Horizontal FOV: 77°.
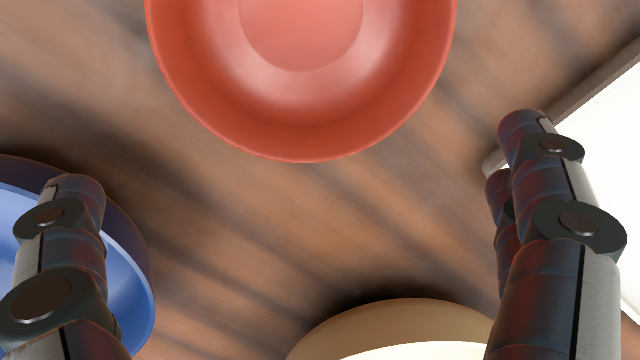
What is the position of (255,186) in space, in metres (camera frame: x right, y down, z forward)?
(-0.037, 0.004, 0.233)

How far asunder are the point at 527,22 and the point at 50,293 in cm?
20.9

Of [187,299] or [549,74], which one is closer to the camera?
[549,74]

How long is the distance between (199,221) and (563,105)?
20.9 centimetres

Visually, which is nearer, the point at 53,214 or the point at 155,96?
the point at 53,214

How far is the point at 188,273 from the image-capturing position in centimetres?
26.9

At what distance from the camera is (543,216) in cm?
7.3

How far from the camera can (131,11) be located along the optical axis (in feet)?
0.578

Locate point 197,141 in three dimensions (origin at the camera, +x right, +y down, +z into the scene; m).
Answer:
(-0.065, -0.020, 0.214)

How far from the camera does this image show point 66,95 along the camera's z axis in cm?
19.5

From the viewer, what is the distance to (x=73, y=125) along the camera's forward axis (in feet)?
0.670

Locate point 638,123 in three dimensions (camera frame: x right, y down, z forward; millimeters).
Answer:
(173, -31, 220)

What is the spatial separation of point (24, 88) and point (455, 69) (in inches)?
8.17

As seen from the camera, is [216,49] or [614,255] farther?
[216,49]

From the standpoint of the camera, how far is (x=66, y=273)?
7.9 cm

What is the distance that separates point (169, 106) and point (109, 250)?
102 millimetres

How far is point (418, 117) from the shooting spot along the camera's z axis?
0.214 m

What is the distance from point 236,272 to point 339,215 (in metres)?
0.082

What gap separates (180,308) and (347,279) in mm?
121

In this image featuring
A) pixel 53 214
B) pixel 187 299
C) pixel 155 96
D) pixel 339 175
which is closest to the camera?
pixel 53 214

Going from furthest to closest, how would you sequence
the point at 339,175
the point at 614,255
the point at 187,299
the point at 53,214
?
the point at 187,299, the point at 339,175, the point at 53,214, the point at 614,255

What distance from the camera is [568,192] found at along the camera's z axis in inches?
3.09

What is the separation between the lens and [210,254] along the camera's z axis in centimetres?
26.1
